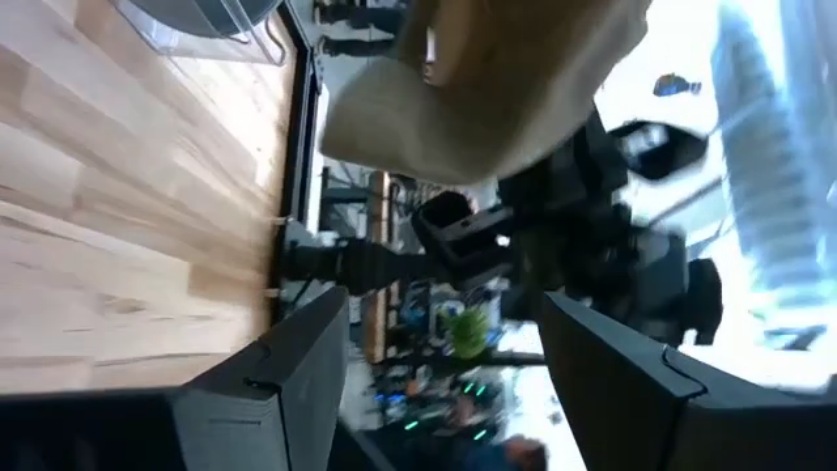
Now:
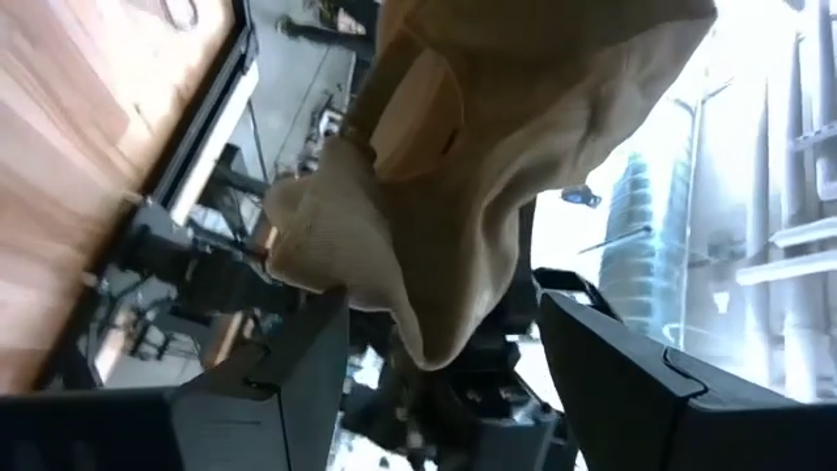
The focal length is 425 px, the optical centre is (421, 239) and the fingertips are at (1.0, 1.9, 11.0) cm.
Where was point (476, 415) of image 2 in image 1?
[623, 264]
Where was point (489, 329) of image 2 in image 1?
[596, 198]
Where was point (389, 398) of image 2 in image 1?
[534, 284]
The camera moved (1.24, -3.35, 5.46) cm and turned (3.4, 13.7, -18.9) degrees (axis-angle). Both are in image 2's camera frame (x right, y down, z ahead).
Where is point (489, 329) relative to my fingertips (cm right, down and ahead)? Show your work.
Match in image 1: (596, 198)
Lens distortion: small
With the camera's turn undone = (596, 198) rotated by (-3.4, -13.7, 18.9) degrees = (487, 264)
Disparity in y = 264 − 329 = -65 px
Pixels from centre = 264 − 239 = 25 px
Depth = (focal length × move down − pixels from centre × move ahead) ÷ disparity = (425 × (-3.35) − 25 × 5.46) ÷ (-65) = (-1423.75 − 136.5) ÷ (-65) = -1560.25 ÷ (-65) = 24.0 cm
Right of the camera = (x − centre x) × depth ÷ focal length = (489 − 421) × 24.0 ÷ 425 = 3.8 cm
Down from the camera = (y − centre y) × depth ÷ focal length = (329 − 239) × 24.0 ÷ 425 = 5.1 cm
From the fingertips = (right, down, depth) − fingertips = (3.8, 5.1, 24.0) − (1.0, 1.9, 11.0) = (2.8, 3.2, 13.0) cm
Between the fingers? no
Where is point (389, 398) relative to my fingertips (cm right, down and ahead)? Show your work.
Match in image 1: (534, 284)
Lens distortion: small
With the camera's turn undone = (534, 284) rotated by (-3.4, -13.7, 18.9) degrees = (408, 325)
Disparity in y = 325 − 398 = -73 px
Pixels from centre = 325 − 239 = 86 px
Depth = (focal length × move down − pixels from centre × move ahead) ÷ disparity = (425 × (-3.35) − 86 × 5.46) ÷ (-73) = (-1423.75 − 469.56) ÷ (-73) = -1893.31 ÷ (-73) = 25.9 cm
Right of the camera = (x − centre x) × depth ÷ focal length = (389 − 421) × 25.9 ÷ 425 = -2.0 cm
Down from the camera = (y − centre y) × depth ÷ focal length = (398 − 239) × 25.9 ÷ 425 = 9.7 cm
From the fingertips = (right, down, depth) − fingertips = (-2.0, 9.7, 25.9) − (1.0, 1.9, 11.0) = (-3.0, 7.8, 14.9) cm
Between the fingers? no
